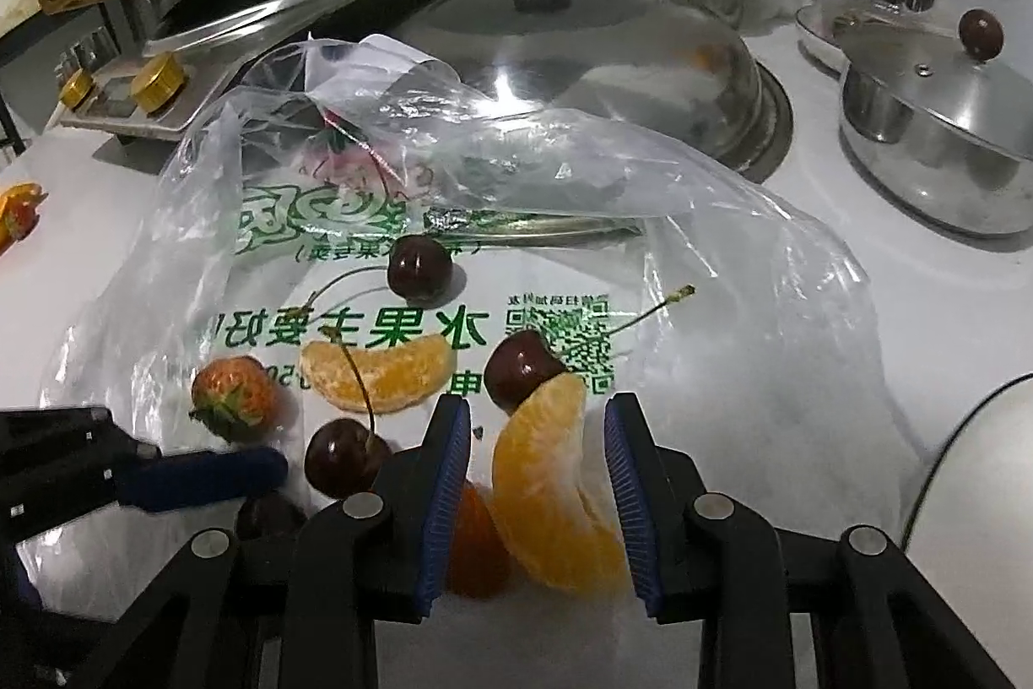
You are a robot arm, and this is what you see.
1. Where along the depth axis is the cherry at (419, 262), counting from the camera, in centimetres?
20.1 centimetres
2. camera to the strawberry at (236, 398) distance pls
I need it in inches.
6.0 inches
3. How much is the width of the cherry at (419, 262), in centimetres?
2.6 centimetres
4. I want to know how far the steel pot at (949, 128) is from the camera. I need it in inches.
6.9 inches
